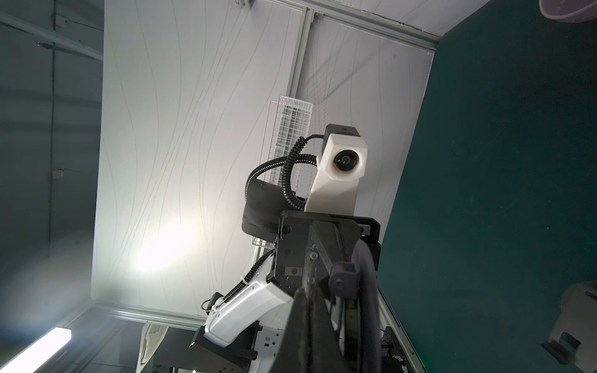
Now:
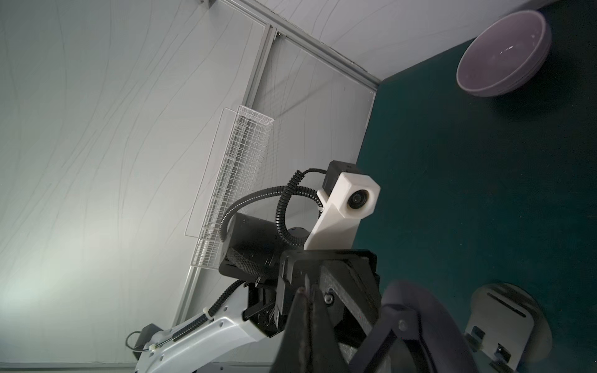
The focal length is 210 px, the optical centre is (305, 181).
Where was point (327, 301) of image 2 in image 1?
moved
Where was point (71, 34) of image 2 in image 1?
[156, 63]
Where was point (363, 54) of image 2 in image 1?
[414, 10]
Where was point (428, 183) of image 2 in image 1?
[501, 153]
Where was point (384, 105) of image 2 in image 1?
[445, 65]
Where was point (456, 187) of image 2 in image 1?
[541, 154]
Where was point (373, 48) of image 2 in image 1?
[426, 0]
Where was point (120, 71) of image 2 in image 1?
[189, 86]
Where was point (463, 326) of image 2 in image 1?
[546, 329]
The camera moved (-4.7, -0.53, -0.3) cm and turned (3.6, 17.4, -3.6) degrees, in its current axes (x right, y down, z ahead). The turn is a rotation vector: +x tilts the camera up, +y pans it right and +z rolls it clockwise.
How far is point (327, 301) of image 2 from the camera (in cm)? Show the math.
Match in image 1: it moved, so can't triangulate
Depth by eye ~ 15.7 cm
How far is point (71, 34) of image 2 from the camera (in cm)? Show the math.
Match in image 1: (156, 63)
Lens distortion: small, but non-square pixels can throw off triangulation
Depth by eye ~ 46.4 cm
